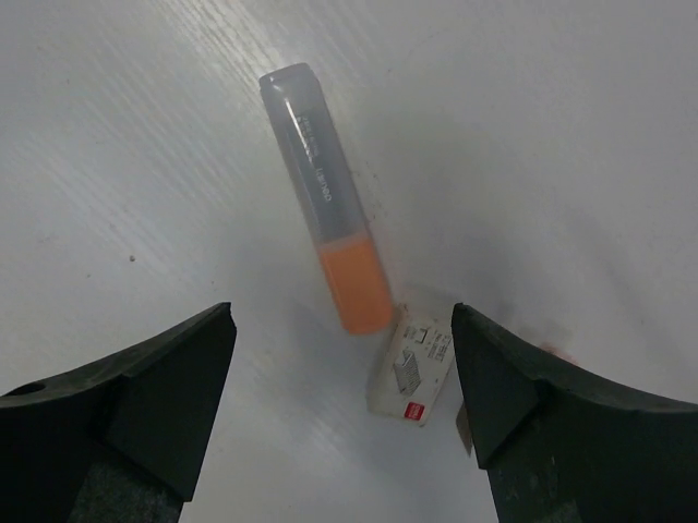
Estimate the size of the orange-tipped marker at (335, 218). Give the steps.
Physical span ~ 11.6 cm
Edge pixels: (283, 69), (375, 331)
Apparent span = sqrt((375 - 283)**2 + (331 - 69)**2) = 278 px
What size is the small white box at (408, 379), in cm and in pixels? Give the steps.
Physical span ~ 5.2 cm
Edge pixels: (394, 417), (433, 317)
Apparent span = sqrt((433 - 394)**2 + (417 - 317)**2) = 107 px
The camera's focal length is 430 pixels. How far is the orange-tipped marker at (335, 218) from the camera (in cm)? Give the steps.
Depth = focal length * physical span / apparent span = 430 * 11.6 / 278 = 17.9 cm
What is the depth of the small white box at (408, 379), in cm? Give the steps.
Depth = focal length * physical span / apparent span = 430 * 5.2 / 107 = 20.9 cm
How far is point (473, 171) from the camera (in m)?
0.193
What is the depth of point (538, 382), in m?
0.079
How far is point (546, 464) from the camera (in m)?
0.073
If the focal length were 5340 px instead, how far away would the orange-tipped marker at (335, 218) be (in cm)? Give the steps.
Depth = focal length * physical span / apparent span = 5340 * 11.6 / 278 = 222.8 cm
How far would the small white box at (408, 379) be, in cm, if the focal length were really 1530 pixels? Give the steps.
Depth = focal length * physical span / apparent span = 1530 * 5.2 / 107 = 74.4 cm
